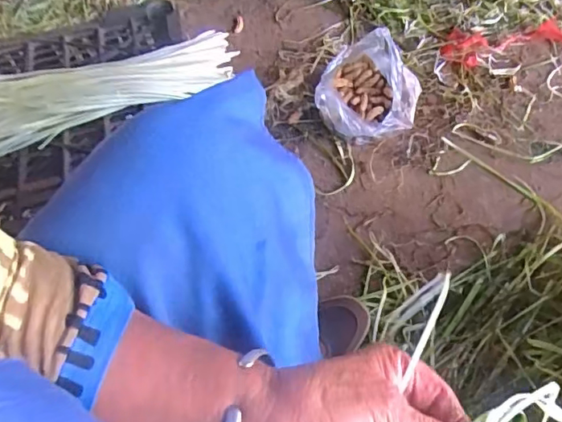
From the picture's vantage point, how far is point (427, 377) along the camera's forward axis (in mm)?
330

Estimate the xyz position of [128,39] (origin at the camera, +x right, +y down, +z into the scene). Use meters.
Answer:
(-0.209, -0.247, 0.745)

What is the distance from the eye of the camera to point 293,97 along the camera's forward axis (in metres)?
1.005

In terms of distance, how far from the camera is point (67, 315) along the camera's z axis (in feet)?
1.094

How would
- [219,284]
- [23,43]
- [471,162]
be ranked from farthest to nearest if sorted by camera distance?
[471,162] > [23,43] > [219,284]

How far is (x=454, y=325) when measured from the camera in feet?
2.268

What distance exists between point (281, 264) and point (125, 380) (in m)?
0.155

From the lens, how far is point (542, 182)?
839 mm

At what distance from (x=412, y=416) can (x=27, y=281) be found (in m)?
0.241

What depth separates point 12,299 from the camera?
0.330 meters

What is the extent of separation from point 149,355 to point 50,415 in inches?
2.89

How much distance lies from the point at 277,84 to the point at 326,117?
0.157 metres

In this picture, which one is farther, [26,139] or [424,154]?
[424,154]

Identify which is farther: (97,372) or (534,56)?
(534,56)

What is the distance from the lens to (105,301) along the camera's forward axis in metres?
0.345

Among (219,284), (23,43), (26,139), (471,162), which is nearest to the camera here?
(219,284)

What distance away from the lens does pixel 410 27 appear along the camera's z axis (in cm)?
109.0

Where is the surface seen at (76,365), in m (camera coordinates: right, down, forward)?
(-0.109, 0.083, 0.323)

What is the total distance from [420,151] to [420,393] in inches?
25.49

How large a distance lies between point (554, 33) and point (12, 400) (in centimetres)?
117.8

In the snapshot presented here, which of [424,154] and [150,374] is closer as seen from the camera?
[150,374]

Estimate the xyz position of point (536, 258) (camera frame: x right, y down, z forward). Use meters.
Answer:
(0.396, 0.074, 0.736)

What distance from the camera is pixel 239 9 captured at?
121.5 centimetres
